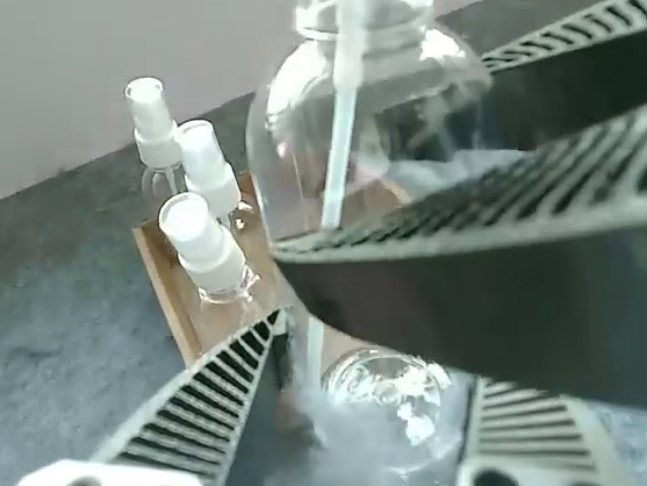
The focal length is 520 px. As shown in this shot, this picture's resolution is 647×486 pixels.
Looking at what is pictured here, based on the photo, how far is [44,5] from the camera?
0.381 metres

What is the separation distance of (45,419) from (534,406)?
0.928ft

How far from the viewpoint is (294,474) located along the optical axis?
9.87 inches

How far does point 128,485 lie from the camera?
74 millimetres

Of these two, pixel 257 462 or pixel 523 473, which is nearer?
pixel 523 473

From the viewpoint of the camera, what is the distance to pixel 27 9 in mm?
378

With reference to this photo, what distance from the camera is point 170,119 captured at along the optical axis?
260 mm

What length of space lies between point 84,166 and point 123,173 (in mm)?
40

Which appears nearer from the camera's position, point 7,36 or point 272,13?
point 7,36

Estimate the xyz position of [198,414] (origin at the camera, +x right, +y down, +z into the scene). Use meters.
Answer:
(-0.023, 0.031, 0.096)

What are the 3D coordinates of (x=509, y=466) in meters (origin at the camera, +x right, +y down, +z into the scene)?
(0.027, 0.032, 0.076)

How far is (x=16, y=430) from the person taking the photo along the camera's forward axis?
0.939ft

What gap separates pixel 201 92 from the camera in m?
0.463

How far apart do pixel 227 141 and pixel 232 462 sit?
0.351m

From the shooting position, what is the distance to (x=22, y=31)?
0.385 metres

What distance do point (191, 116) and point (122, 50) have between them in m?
0.074

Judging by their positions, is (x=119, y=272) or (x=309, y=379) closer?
(x=309, y=379)
